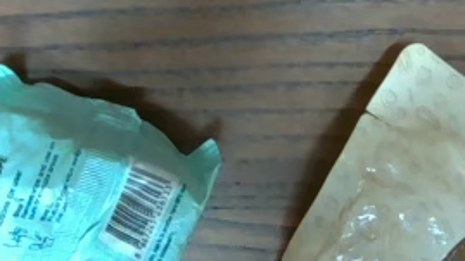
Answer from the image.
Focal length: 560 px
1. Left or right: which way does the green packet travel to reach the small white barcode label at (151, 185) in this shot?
right
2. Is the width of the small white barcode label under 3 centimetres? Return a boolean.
true
